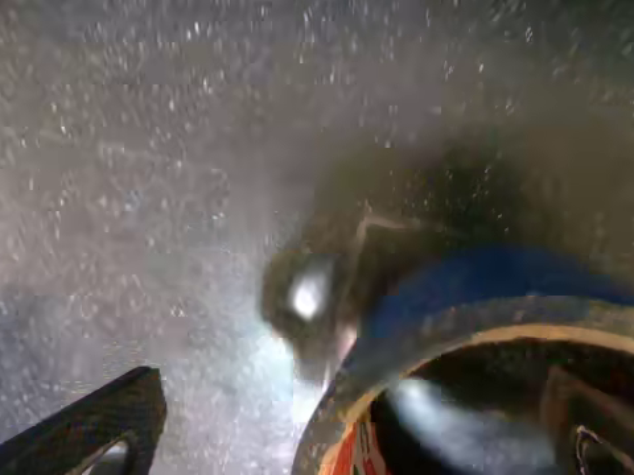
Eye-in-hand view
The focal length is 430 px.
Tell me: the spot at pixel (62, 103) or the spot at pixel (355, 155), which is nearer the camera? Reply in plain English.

The spot at pixel (355, 155) is nearer.

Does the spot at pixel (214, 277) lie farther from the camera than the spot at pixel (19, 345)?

no

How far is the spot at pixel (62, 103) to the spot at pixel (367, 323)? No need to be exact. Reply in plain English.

Looks like 131 mm.

